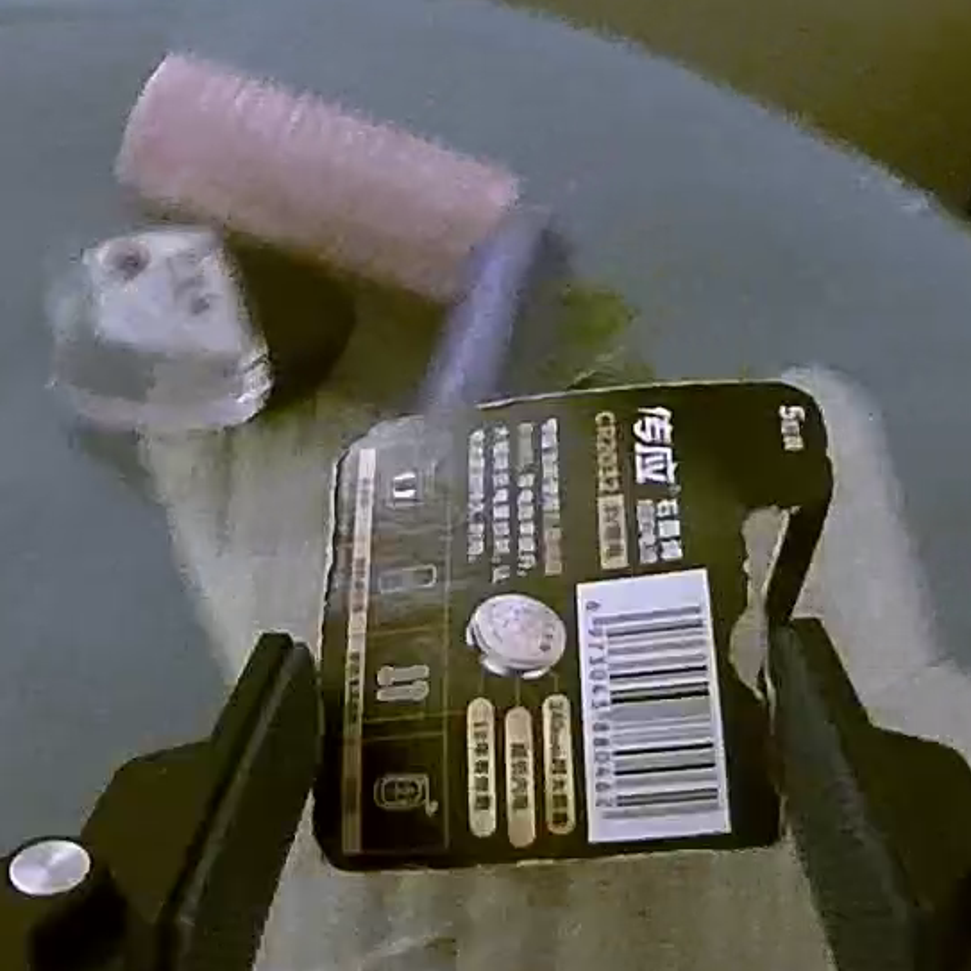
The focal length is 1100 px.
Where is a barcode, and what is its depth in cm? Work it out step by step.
Location: (641, 630)
Edges: (585, 711), (719, 702)
Size in pixels = √((719 − 585)² + (711 − 702)²) = 134 px
Physical size ≈ 1.5 cm
Depth = focal length × physical size ÷ size in pixels = 1100 × 1.5 ÷ 134 = 12.3 cm
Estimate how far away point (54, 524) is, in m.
0.148
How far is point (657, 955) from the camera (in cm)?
14.1
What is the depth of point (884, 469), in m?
0.233
